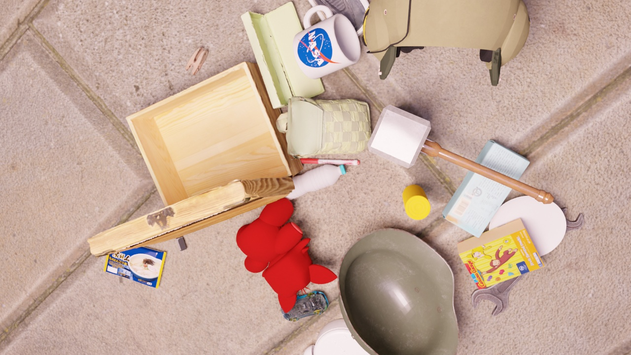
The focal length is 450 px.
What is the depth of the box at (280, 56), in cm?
86.4
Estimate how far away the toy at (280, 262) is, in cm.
90.6
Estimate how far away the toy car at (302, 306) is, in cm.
96.4
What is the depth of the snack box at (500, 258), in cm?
86.0
